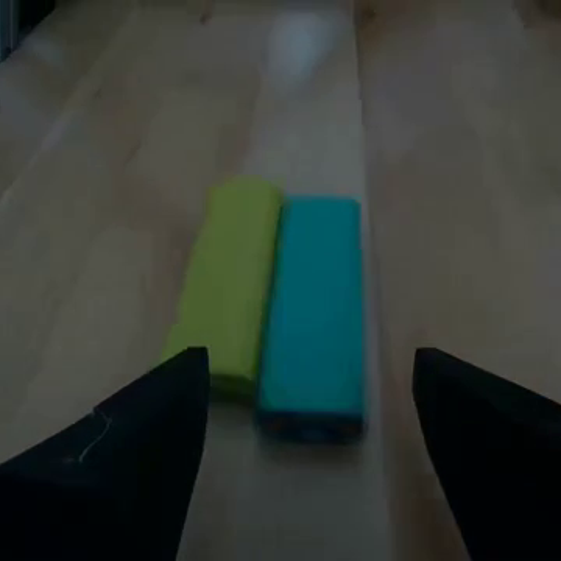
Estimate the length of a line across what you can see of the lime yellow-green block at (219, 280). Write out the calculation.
True size ≈ 2.5 cm
Endpoints: (185, 272), (269, 292)
Size in pixels = sqrt((269 - 185)^2 + (292 - 272)^2) = 86 px
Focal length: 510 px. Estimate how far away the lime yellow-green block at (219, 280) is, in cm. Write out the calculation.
Depth = focal length * true size / size in pixels = 510 * 2.5 / 86 = 14.8 cm
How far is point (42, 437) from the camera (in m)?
0.124
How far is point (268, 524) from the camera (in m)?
0.108
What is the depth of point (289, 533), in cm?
10.6
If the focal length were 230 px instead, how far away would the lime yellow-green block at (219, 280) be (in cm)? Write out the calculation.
Depth = focal length * true size / size in pixels = 230 * 2.5 / 86 = 6.7 cm
